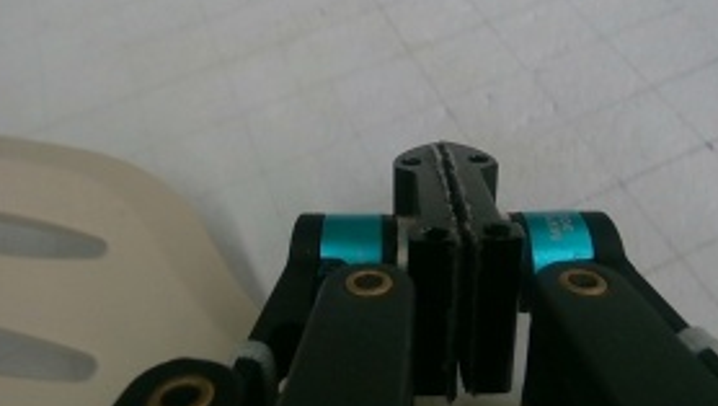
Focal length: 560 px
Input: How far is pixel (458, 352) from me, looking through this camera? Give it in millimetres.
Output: 78 millimetres.
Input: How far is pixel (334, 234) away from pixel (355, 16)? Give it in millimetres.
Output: 96 millimetres.
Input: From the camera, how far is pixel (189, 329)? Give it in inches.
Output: 3.7 inches.
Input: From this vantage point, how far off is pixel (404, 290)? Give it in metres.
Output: 0.066 metres.
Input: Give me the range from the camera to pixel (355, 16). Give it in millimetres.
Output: 156 millimetres.
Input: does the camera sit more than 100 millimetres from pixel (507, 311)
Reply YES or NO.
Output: NO.
